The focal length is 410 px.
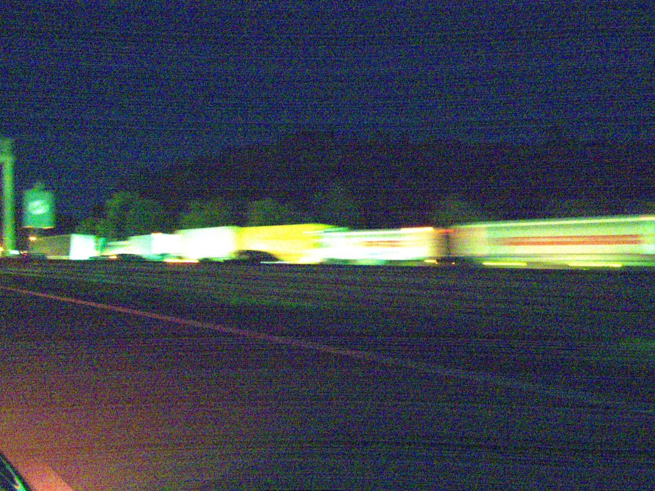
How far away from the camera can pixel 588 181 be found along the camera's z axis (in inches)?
2631

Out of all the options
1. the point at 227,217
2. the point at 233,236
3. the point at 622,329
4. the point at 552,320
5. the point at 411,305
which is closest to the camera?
the point at 622,329

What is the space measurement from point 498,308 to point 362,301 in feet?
7.65

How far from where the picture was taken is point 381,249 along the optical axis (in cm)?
2060

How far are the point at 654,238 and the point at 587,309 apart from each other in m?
11.8

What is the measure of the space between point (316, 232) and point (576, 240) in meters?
12.6

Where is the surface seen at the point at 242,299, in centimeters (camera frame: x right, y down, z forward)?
(-228, 140, 1082)

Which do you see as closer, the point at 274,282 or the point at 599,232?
the point at 274,282

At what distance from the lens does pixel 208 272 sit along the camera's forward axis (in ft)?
33.7

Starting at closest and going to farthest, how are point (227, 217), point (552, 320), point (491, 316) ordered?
point (552, 320) → point (491, 316) → point (227, 217)

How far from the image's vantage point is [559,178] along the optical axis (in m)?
58.9

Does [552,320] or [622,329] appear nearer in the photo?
[622,329]

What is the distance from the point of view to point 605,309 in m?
5.24

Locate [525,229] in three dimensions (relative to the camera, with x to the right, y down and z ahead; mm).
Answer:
(7874, -611, 16694)

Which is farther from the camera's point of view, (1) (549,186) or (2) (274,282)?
(1) (549,186)

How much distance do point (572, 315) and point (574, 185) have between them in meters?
61.8

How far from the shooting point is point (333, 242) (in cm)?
2254

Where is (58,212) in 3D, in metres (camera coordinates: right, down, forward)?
(-15.08, -1.77, 22.20)

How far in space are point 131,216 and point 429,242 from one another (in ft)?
174

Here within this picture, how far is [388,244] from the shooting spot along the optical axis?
20367 mm

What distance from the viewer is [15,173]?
20.8m

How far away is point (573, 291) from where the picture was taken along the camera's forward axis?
5.54 m

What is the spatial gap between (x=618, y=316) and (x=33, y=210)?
25.4 metres
